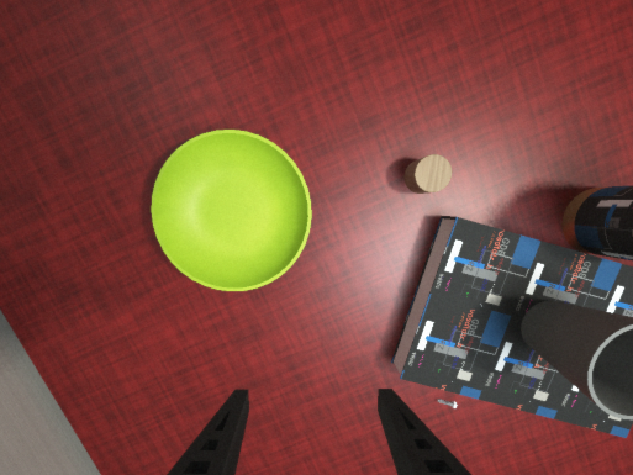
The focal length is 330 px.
### camera to point [344, 408] distance pls
354 millimeters

### In this picture, how far from the camera is point [47, 67]?
309 millimeters

### How far off is the bowl seen at [231, 210] from whoever took this picture?
325 millimeters

### Can you estimate how far the book seen at [492, 305] is from the bowl seen at [231, 210]?
266 millimeters

### how far is it point [47, 67] to the cylinder seen at [428, 174]
367 millimeters

### Please determine whether point [168, 327] is closer to the camera than the cup seen at [623, 368]. Return a boolean.
false

